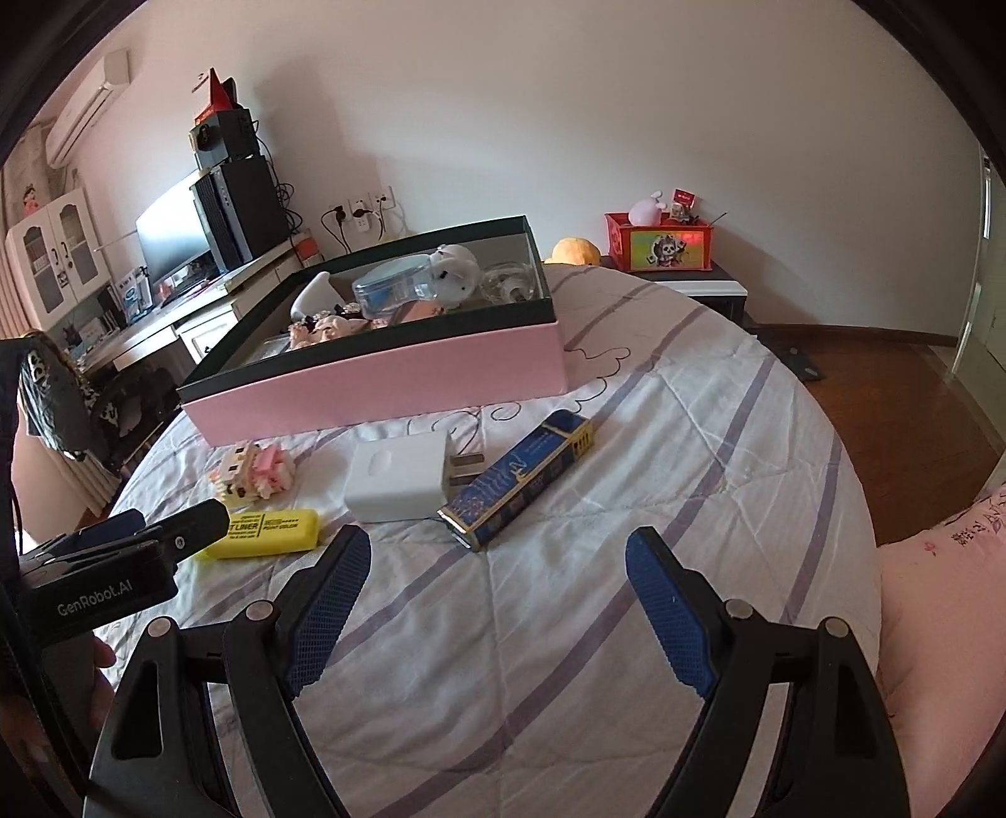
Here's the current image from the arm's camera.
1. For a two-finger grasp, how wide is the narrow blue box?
That'd be about 0.9 in.
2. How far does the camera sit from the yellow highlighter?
The yellow highlighter sits about 6.3 in away.
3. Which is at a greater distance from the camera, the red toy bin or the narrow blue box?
The red toy bin.
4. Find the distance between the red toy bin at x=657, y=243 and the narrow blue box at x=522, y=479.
About 44.8 in apart.
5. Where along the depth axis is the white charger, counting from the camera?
Estimated at 6.4 in.
